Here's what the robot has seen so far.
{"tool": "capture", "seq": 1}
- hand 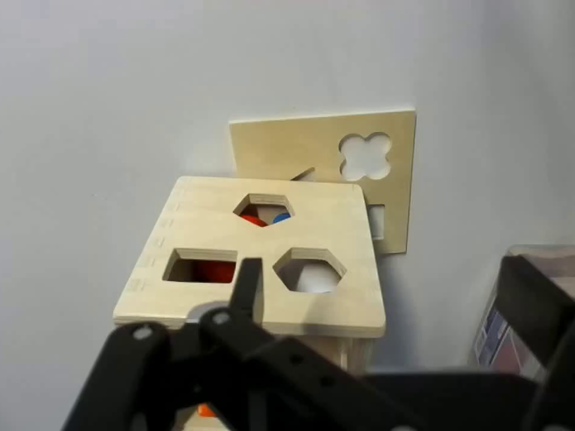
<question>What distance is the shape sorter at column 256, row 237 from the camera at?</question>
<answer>Roughly 27.7 centimeters.</answer>
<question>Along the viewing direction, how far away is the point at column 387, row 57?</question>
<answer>Roughly 29.0 centimeters.</answer>
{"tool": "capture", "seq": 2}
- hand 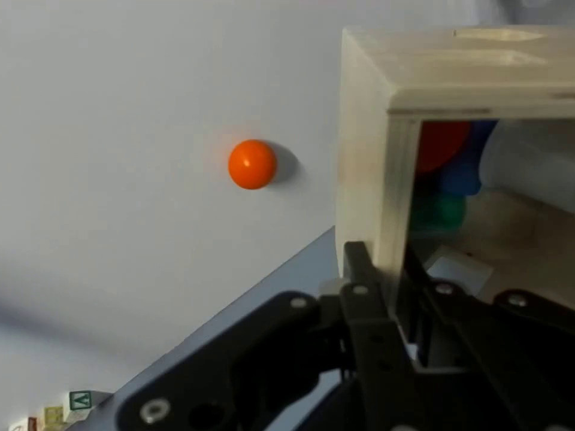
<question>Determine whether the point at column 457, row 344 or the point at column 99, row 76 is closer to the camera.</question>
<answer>The point at column 457, row 344.</answer>
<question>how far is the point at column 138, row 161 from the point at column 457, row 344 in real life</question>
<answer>Roughly 40.0 centimeters.</answer>
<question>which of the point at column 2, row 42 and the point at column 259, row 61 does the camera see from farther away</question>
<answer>The point at column 259, row 61.</answer>
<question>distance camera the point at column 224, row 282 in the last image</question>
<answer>Roughly 62.0 centimeters.</answer>
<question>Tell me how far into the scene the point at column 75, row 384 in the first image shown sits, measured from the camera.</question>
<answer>Roughly 49.6 centimeters.</answer>
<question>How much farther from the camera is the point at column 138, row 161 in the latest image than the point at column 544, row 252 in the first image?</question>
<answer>8.0 centimeters.</answer>
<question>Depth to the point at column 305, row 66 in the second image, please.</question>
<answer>Roughly 43.7 centimeters.</answer>
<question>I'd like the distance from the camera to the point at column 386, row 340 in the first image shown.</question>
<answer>Roughly 43.9 centimeters.</answer>
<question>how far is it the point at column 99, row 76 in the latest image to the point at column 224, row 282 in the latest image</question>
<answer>Roughly 33.1 centimeters.</answer>
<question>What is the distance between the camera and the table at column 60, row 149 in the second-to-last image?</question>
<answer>Roughly 33.8 centimeters.</answer>
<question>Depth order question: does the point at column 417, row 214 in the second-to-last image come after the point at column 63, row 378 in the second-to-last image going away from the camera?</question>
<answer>No.</answer>
